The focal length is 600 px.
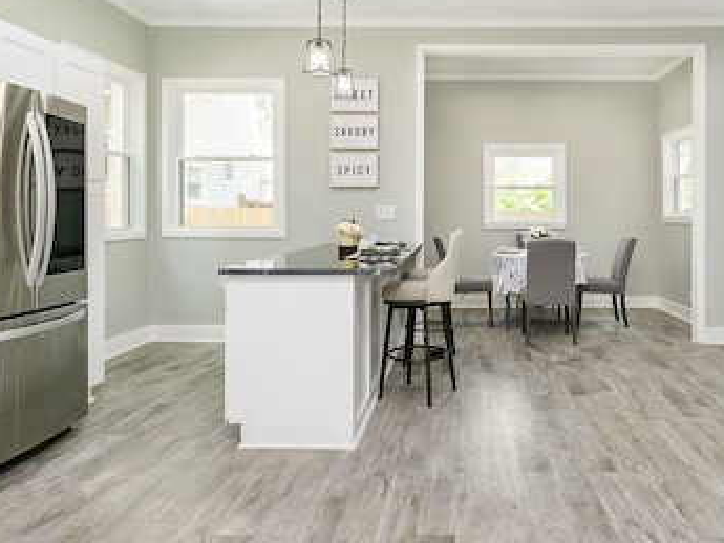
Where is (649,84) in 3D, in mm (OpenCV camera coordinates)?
(3604, -2332, 6919)

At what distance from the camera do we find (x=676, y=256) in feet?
21.2

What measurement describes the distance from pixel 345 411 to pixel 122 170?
3.32 meters

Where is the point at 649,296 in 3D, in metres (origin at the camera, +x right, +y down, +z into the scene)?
(3.61, 0.32, 7.19)

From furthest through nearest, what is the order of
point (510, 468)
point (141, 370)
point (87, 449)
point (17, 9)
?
point (141, 370) > point (17, 9) > point (87, 449) > point (510, 468)

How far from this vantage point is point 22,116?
299 cm

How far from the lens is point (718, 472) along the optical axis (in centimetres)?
264

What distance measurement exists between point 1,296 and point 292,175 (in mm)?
2819

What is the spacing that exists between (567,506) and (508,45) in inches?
156

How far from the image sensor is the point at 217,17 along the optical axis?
5295mm

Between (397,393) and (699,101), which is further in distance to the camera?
(699,101)

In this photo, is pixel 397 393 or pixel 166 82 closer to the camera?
pixel 397 393

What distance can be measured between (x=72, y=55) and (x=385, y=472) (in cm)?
301

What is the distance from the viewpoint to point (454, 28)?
511 centimetres

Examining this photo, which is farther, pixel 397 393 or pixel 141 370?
pixel 141 370

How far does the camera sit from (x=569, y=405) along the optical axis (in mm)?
3662

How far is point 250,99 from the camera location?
5.51m

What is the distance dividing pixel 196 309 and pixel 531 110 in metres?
4.53

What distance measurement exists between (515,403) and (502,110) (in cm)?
458

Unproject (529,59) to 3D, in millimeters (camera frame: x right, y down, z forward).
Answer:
(1903, -2398, 6401)

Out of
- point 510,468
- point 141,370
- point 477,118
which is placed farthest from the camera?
point 477,118

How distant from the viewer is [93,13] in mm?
4706

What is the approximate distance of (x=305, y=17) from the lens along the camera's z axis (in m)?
5.17
